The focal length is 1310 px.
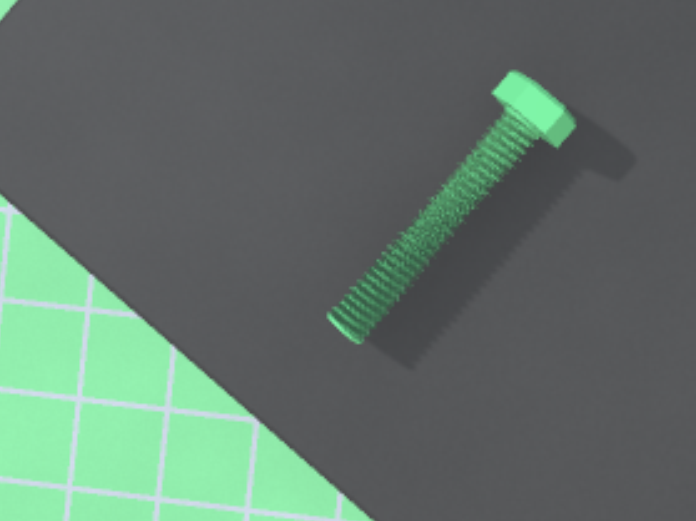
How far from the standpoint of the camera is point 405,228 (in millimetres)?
173

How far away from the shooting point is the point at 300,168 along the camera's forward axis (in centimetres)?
17.3

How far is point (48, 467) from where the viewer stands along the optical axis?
269 mm

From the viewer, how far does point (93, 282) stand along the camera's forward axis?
0.27 m

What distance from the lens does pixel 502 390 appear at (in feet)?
0.57

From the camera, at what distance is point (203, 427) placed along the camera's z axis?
267 millimetres

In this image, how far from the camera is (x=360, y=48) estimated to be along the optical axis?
0.17 metres

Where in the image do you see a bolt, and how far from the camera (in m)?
(455, 200), 0.166 m

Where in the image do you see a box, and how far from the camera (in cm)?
(629,300), 17.3 cm
